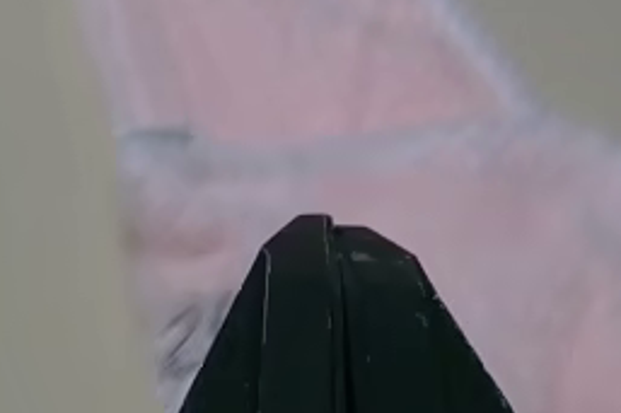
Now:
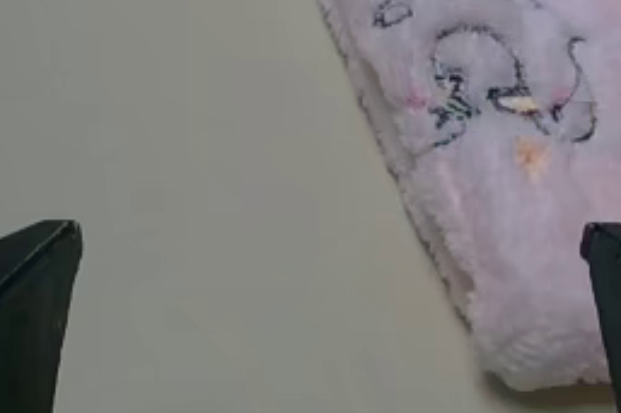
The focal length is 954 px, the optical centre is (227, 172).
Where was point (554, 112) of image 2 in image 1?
out of view
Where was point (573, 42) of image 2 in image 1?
hidden
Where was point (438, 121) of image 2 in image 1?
out of view
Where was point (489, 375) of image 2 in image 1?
out of view
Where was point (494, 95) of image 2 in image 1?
out of view
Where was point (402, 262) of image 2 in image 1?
out of view
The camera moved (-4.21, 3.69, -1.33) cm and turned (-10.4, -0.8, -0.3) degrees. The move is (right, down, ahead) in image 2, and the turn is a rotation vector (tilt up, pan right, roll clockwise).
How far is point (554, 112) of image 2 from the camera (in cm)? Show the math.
In image 1: out of view, so can't triangulate
Depth by eye ≈ 19.2 cm
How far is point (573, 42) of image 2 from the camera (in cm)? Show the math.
In image 1: hidden, so can't triangulate
Depth by eye ≈ 20.1 cm
